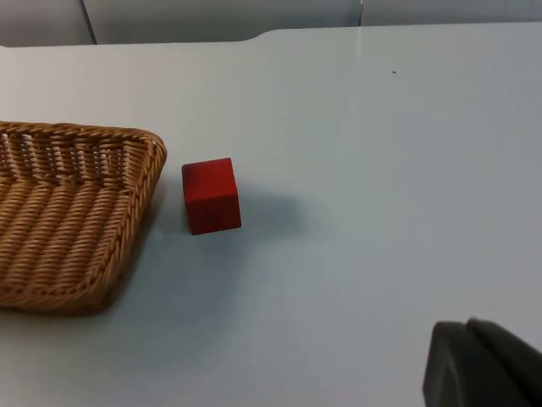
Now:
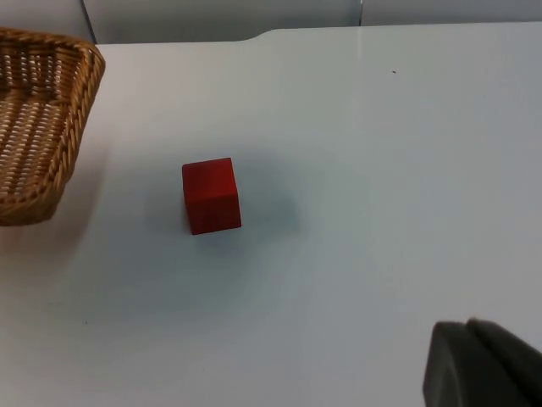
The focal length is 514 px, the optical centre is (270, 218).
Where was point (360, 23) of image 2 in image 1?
[360, 23]
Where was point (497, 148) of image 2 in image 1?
[497, 148]
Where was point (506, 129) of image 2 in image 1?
[506, 129]
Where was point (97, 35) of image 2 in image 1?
[97, 35]
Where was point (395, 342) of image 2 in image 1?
[394, 342]
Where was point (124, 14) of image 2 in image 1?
[124, 15]
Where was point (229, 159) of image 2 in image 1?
[228, 160]
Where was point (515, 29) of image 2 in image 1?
[514, 29]
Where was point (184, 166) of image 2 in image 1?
[184, 166]
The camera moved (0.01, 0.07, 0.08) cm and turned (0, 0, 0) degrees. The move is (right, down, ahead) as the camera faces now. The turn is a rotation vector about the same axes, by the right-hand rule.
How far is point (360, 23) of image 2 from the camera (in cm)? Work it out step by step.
In image 1: (360, 23)
Lens distortion: small
Without the rotation = (360, 23) rotated by (0, 0, 0) degrees = (360, 23)
Shift in x = 360 - 360 = 0 px, too small to triangulate
Estimated depth: about 76.9 cm
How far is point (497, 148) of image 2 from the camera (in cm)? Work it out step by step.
In image 1: (497, 148)
Lens distortion: small
Without the rotation = (497, 148) rotated by (0, 0, 0) degrees = (497, 148)
Shift in x = 497 - 497 = 0 px, too small to triangulate
Estimated depth: about 56.4 cm
